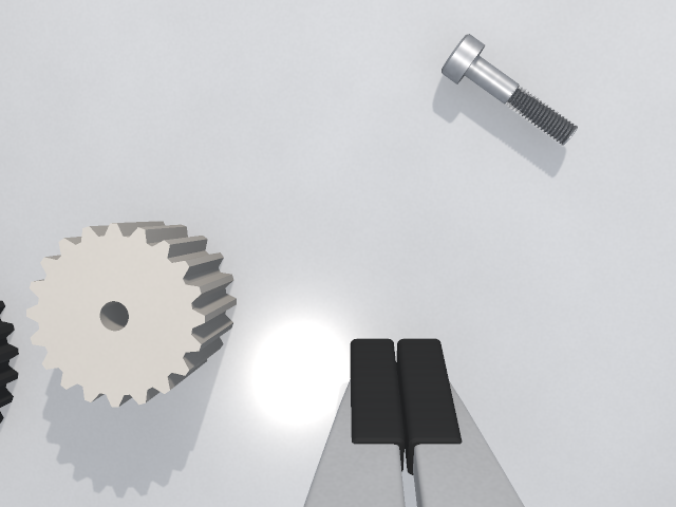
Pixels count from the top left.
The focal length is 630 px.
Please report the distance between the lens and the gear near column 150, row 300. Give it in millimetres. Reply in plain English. The gear near column 150, row 300 sits 121 millimetres from the camera.
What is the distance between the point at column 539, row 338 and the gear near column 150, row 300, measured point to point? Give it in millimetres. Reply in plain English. As the crow flies, the point at column 539, row 338 to the gear near column 150, row 300 is 83 millimetres.
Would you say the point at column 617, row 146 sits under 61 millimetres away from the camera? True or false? false
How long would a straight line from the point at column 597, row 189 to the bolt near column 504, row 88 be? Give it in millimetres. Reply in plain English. A string stretched from the point at column 597, row 189 to the bolt near column 504, row 88 would measure 30 millimetres.
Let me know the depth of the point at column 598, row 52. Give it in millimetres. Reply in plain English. Seen from the camera, the point at column 598, row 52 lies at a depth of 132 millimetres.
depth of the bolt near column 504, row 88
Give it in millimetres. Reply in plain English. The bolt near column 504, row 88 sits 128 millimetres from the camera.
